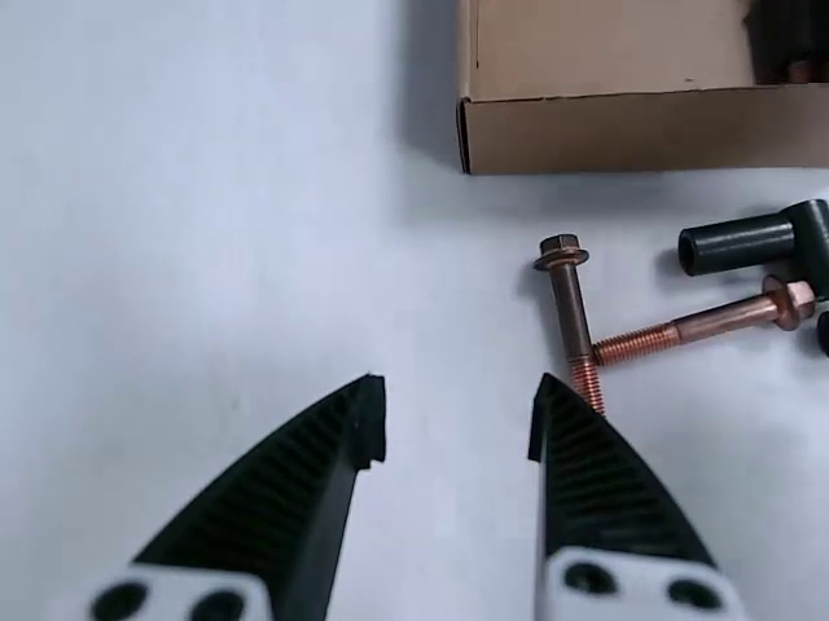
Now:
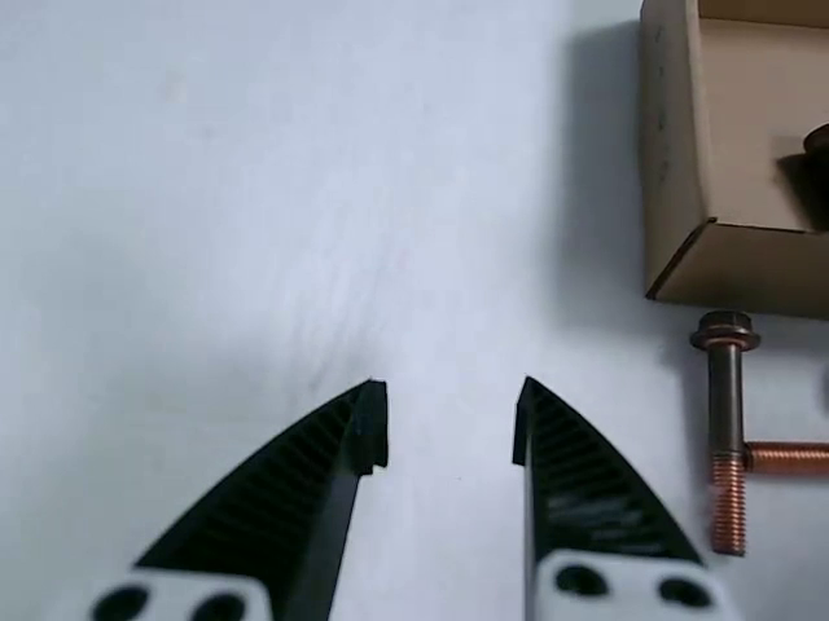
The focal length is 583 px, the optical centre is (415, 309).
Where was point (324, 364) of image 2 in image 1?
[238, 381]
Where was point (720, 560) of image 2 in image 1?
hidden
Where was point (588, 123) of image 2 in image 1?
[416, 85]
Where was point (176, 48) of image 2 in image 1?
[24, 122]
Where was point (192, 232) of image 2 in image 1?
[91, 297]
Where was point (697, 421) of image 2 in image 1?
[556, 334]
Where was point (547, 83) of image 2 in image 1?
[371, 54]
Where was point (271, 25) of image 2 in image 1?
[103, 71]
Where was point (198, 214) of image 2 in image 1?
[91, 278]
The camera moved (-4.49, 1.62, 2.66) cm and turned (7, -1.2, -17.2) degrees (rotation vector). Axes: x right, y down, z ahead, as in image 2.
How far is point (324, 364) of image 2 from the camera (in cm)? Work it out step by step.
Match in image 1: (238, 381)
Lens distortion: small
With the camera's turn undone = (238, 381) rotated by (-7, 1.2, 17.2) degrees = (224, 398)
Shift in x = 224 - 324 = -100 px
Pixels from centre = 224 - 415 = -191 px
Depth = (focal length * move right - pixels from centre * move ahead) / shift = (583 * (-4.49) - (-191) * 2.66) / (-100) = (-2617.67 - (-508.06)) / (-100) = -2109.61 / (-100) = 21.1 cm
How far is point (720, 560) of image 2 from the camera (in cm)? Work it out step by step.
Match in image 1: hidden, so can't triangulate
Estimated depth ≈ 17.9 cm
